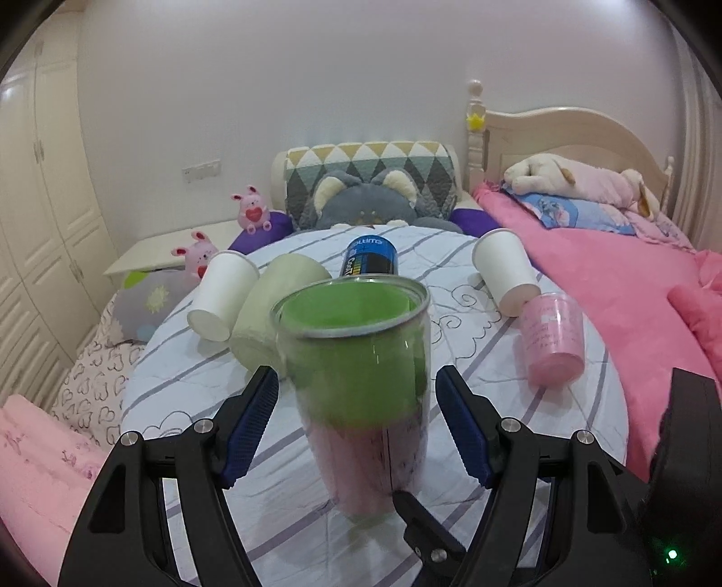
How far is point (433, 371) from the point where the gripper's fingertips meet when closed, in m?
0.12

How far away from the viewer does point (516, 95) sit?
825 millimetres

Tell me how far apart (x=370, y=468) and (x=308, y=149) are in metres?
1.15

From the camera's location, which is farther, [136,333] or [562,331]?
[136,333]

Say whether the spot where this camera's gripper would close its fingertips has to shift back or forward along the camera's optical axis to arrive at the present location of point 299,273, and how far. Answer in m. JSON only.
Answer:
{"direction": "forward", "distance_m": 0.118}

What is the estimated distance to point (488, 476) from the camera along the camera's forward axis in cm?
5.8

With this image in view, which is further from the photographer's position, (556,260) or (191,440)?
(556,260)

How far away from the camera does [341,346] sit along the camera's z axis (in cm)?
8.6

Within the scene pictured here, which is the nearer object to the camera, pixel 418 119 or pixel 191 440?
pixel 191 440

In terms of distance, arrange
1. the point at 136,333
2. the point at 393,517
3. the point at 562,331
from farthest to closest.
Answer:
the point at 136,333 > the point at 562,331 > the point at 393,517

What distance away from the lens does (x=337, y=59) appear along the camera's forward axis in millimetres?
814

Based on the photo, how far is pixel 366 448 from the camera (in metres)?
0.10

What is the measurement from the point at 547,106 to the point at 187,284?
1.73 metres

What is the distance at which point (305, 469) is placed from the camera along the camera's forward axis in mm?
166

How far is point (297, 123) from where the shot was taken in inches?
39.34

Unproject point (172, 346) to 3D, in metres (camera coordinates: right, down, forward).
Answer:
(-0.209, 0.057, 0.268)

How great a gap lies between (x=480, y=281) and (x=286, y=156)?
3.193 ft

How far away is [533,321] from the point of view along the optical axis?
0.20 meters

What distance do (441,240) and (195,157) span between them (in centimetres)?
127.1

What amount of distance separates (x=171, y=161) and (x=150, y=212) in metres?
0.37

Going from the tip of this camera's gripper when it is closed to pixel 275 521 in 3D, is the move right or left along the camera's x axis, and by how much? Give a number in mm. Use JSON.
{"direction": "left", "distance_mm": 52}

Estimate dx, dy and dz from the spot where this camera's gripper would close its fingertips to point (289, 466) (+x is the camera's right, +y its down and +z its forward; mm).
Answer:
(-46, 86, 37)

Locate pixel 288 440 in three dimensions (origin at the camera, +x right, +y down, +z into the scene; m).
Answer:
(-0.050, 0.107, 0.185)

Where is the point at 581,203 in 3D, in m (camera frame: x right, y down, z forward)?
(0.939, -0.385, 0.813)

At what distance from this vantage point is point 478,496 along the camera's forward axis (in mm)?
136

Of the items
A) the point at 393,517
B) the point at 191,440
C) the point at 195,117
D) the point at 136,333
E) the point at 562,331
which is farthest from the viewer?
the point at 195,117

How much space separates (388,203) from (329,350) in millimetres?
851
